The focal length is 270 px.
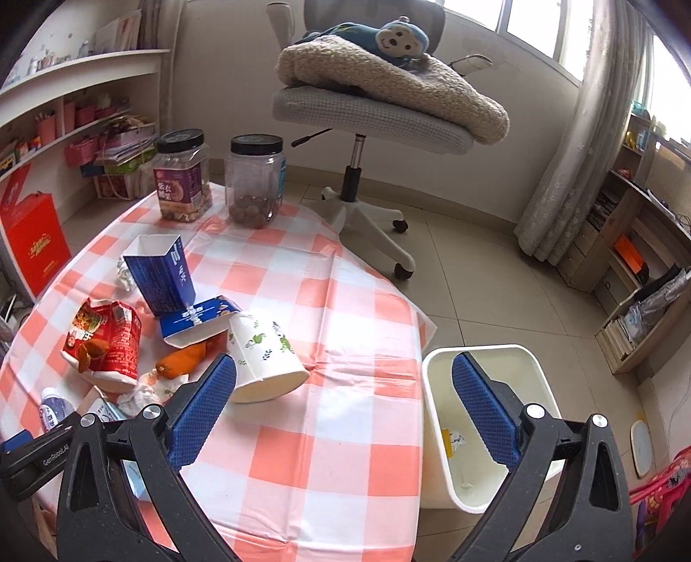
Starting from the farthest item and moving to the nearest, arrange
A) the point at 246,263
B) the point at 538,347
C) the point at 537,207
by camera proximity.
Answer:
the point at 537,207 > the point at 538,347 > the point at 246,263

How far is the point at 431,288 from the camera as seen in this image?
85.4cm

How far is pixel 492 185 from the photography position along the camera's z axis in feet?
3.948

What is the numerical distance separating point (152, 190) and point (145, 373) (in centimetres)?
128.5

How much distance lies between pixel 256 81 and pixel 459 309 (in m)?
1.294

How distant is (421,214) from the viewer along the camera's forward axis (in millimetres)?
1277

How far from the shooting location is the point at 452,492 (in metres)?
0.189

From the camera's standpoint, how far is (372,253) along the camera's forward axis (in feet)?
3.010

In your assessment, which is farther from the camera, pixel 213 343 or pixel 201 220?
pixel 201 220

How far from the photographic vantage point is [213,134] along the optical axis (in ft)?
3.583

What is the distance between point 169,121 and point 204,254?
3.793ft

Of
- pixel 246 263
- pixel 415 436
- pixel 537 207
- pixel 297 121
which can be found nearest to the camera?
pixel 415 436

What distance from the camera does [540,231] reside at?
1.049 m

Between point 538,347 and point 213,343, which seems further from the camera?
point 538,347

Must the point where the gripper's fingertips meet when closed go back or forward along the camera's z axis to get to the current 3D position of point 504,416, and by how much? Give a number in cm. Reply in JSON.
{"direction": "back", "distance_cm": 6.5}

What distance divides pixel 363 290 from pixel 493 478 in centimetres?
43.0

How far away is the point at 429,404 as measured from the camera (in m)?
0.269

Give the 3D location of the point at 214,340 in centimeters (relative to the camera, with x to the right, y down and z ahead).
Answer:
(-15.0, 6.6, 27.5)

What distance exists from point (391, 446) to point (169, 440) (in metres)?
0.233

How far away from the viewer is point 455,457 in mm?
427

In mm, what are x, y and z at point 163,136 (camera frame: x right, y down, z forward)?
(-338, -271, 354)

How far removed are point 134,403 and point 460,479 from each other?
57.2 centimetres

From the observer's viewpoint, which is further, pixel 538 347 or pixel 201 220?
pixel 538 347

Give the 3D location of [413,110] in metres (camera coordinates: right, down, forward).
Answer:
(0.143, -0.361, 0.463)

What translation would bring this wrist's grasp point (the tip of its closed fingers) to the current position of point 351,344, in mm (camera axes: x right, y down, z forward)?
(6, 39, 189)

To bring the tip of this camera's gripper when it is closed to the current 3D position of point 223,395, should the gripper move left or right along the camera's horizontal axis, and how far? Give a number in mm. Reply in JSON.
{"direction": "left", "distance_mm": 50}

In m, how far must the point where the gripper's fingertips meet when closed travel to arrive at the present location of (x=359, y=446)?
0.158
